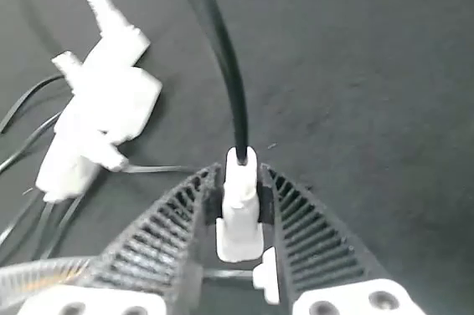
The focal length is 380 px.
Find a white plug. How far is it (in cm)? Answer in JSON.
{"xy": [239, 231], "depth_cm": 12.9}
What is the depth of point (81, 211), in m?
0.289
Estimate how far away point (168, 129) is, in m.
0.297
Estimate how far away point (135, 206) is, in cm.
27.4
